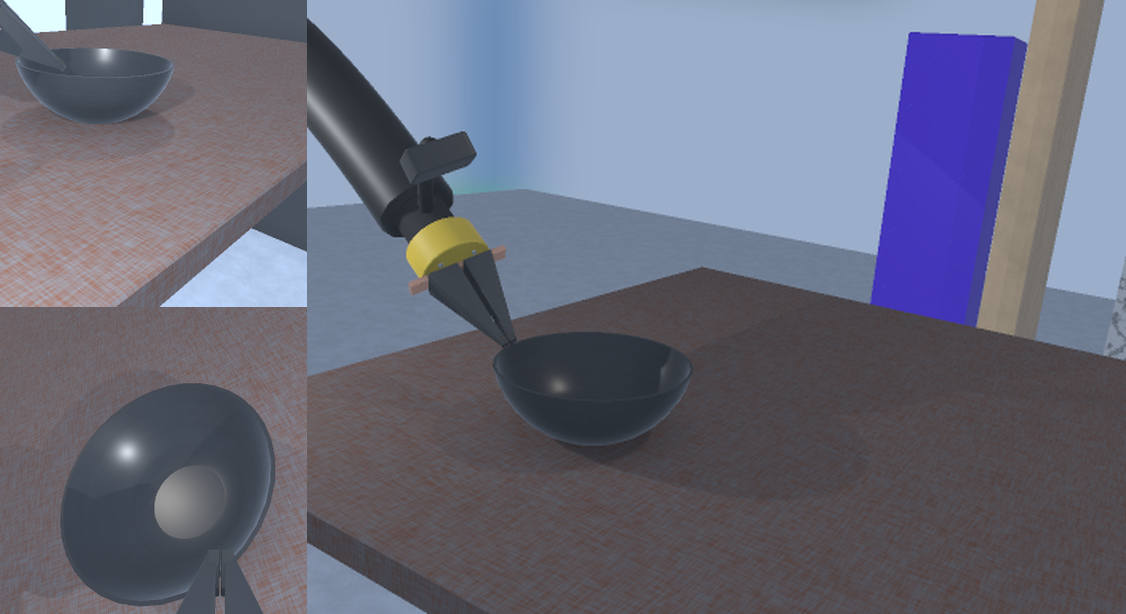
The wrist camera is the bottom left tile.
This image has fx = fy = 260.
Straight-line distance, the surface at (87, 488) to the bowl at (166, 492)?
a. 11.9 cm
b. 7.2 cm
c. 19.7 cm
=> b
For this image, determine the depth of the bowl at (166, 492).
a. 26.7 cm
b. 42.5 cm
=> a
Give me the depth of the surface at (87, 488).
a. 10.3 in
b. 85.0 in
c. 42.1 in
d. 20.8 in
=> a
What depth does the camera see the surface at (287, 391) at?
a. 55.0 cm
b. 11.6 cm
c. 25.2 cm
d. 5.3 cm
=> c
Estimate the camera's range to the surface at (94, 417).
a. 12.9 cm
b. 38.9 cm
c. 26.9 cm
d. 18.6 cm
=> b
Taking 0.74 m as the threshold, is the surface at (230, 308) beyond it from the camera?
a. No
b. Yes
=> a
